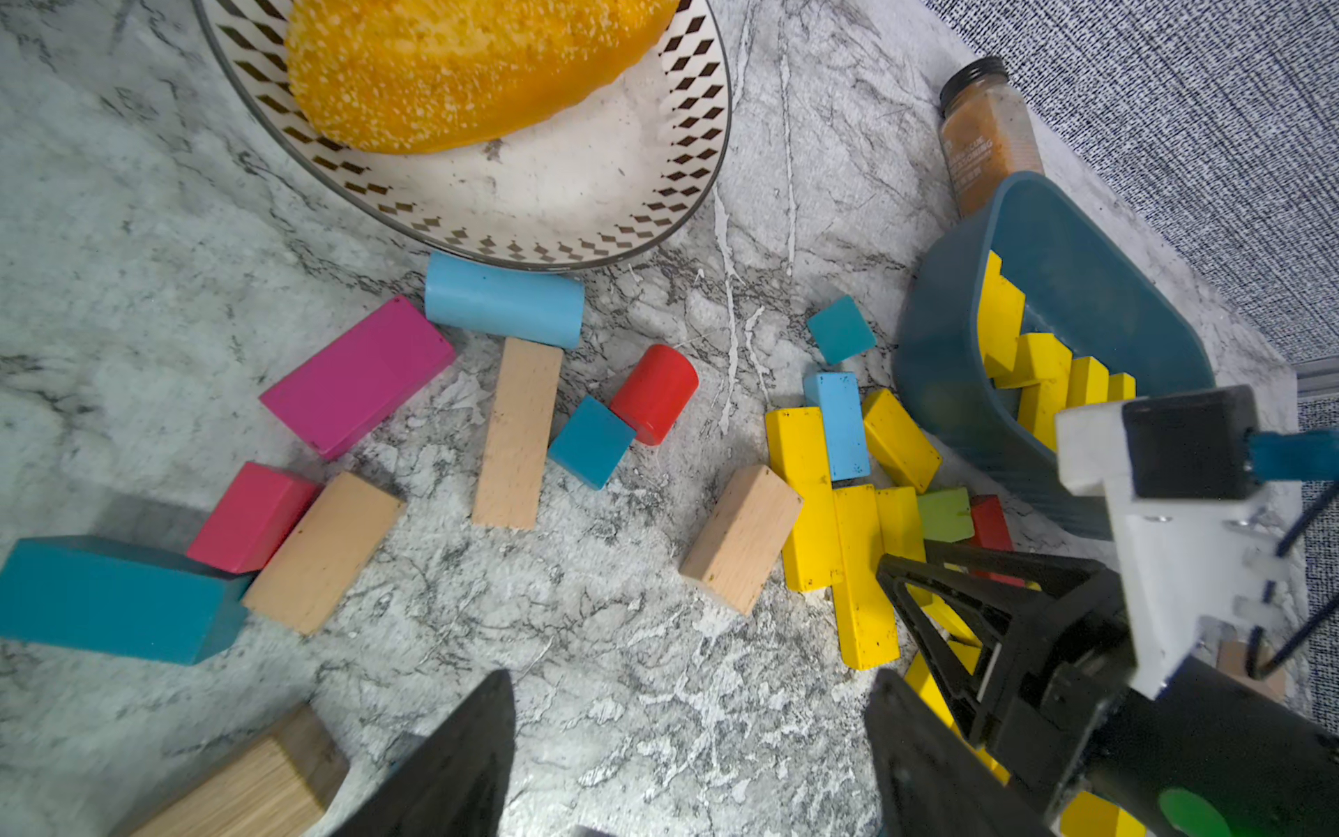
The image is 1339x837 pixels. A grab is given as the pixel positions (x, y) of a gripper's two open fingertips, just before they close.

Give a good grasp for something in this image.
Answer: [[690, 624], [763, 451]]

